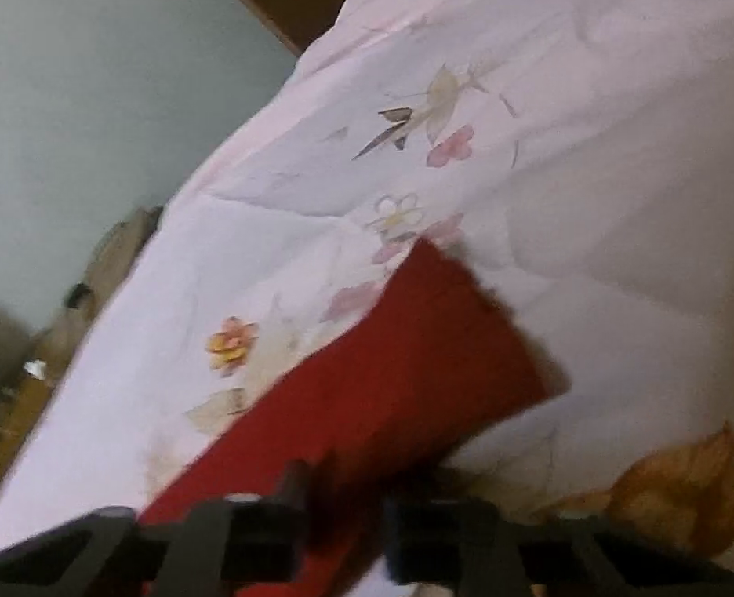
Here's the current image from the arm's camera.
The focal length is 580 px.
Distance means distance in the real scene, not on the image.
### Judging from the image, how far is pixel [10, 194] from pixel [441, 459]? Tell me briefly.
The Euclidean distance from pixel [10, 194] to pixel [441, 459] measures 104.4 cm.

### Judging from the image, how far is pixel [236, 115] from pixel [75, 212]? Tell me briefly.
The Euclidean distance from pixel [236, 115] to pixel [75, 212] measures 35.8 cm.

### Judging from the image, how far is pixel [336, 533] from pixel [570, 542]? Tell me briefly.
The Euclidean distance from pixel [336, 533] to pixel [570, 542] measures 6.3 cm.

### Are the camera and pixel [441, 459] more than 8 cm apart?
yes

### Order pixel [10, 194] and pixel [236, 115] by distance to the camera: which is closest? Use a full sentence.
When pixel [10, 194] and pixel [236, 115] are compared by distance to the camera, the closer is pixel [10, 194].

